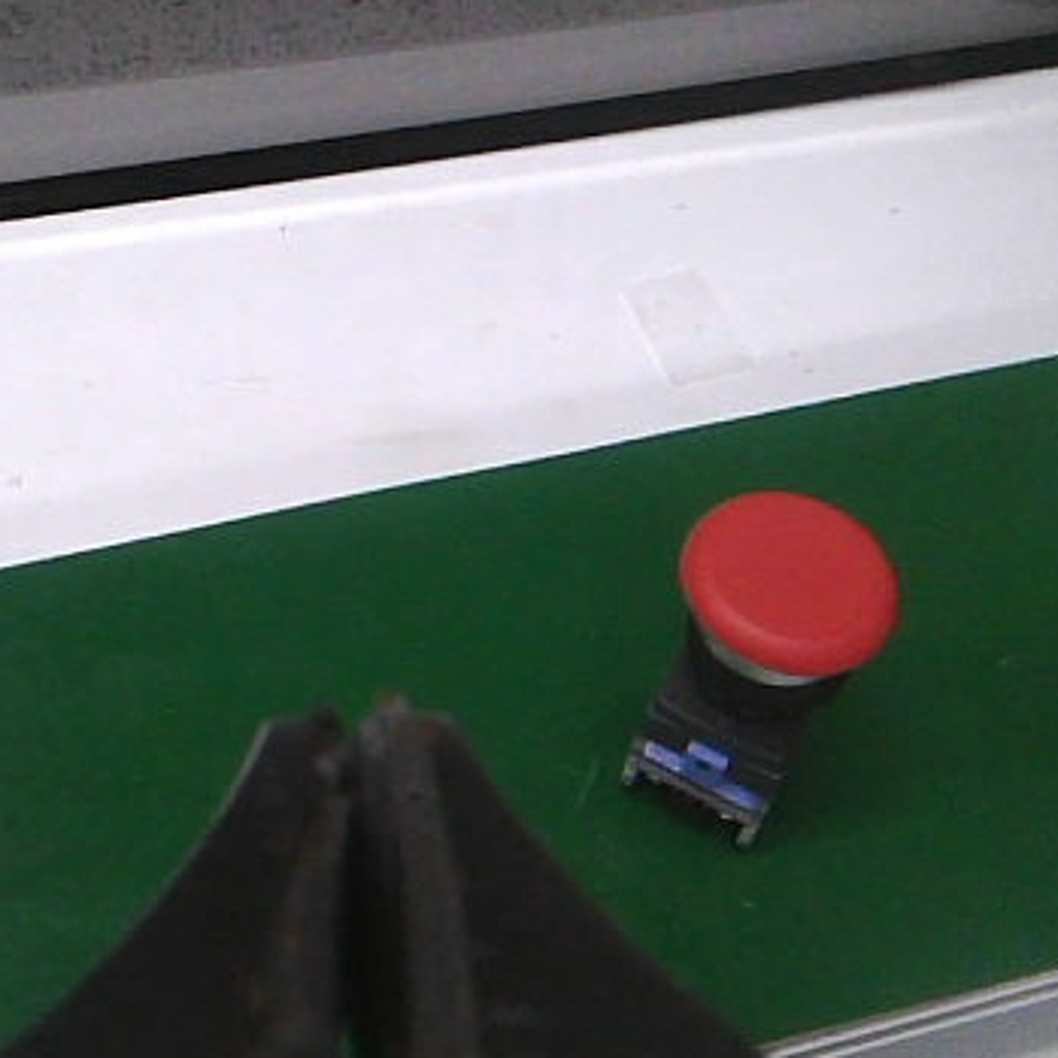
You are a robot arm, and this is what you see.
- What's the minimum gripper opening that fits around the red button?
- 3.6 centimetres
- how far away is the red button from the camera in this shot
- 25.3 centimetres
